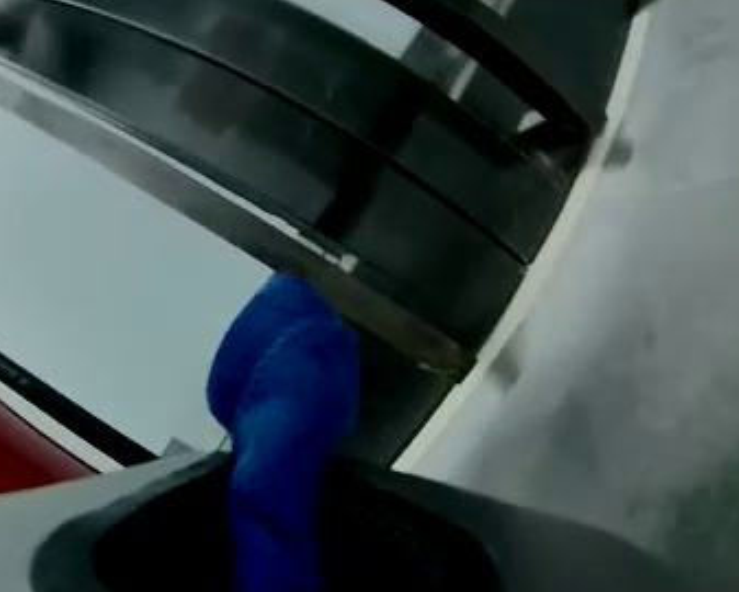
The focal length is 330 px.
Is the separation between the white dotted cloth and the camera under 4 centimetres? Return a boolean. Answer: Not visible
